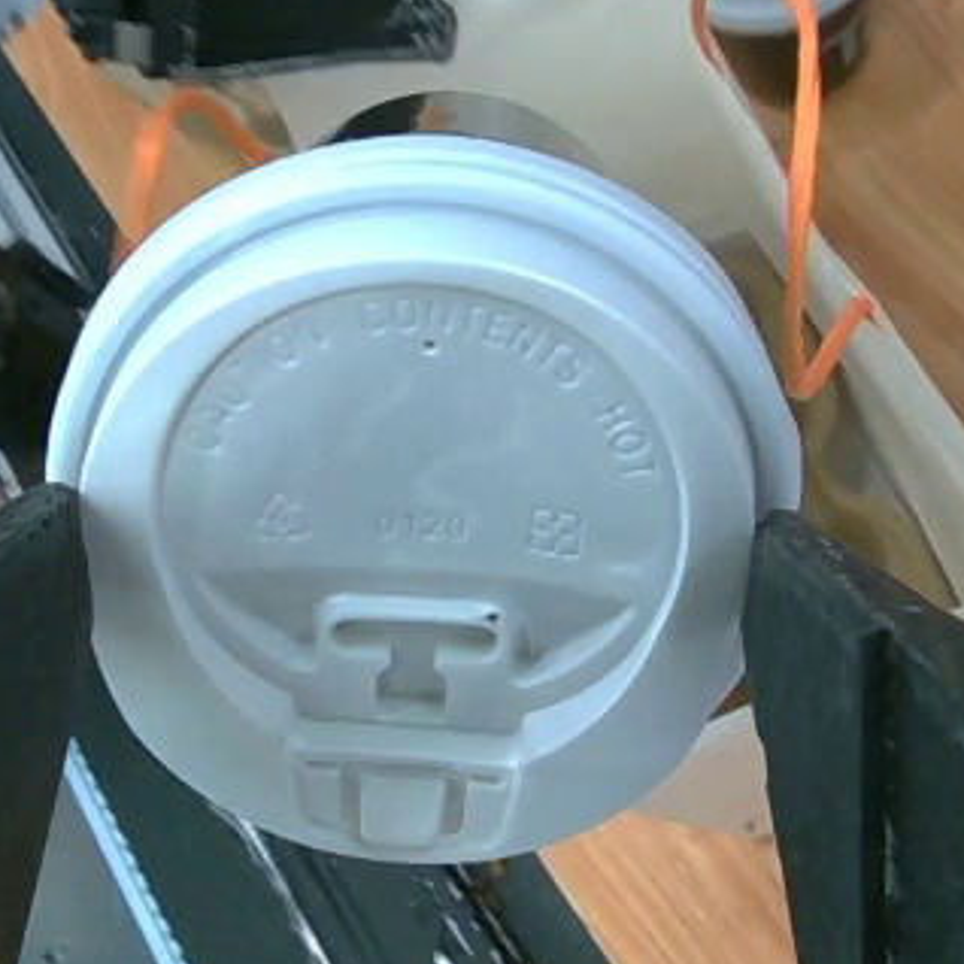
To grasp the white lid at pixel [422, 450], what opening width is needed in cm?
roughly 7.7 centimeters
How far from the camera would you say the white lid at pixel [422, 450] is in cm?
13.8 centimeters.
